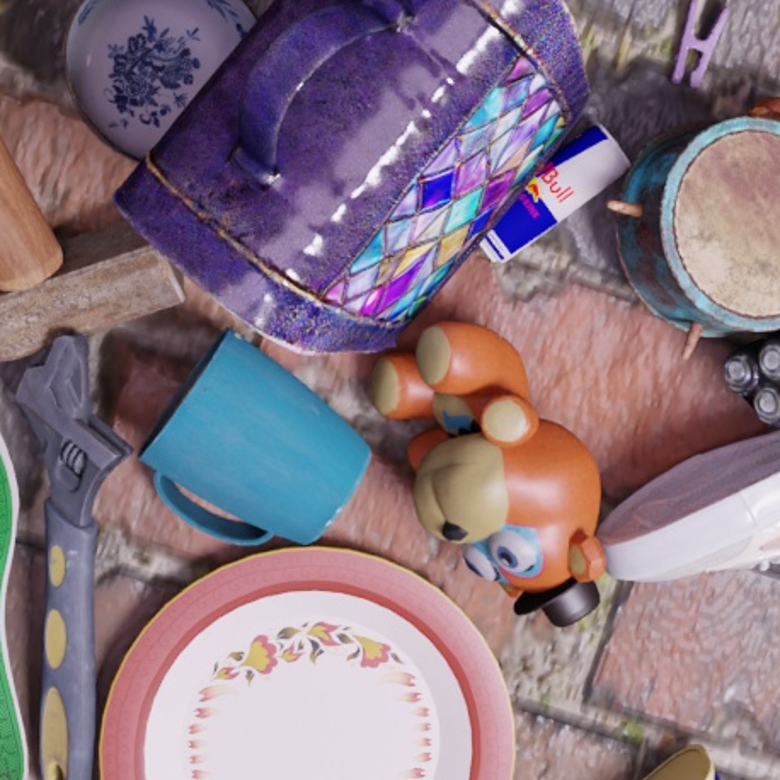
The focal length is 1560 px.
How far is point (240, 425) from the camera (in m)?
0.807
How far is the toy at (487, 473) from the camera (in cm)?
84.3
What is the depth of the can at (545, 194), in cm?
87.2
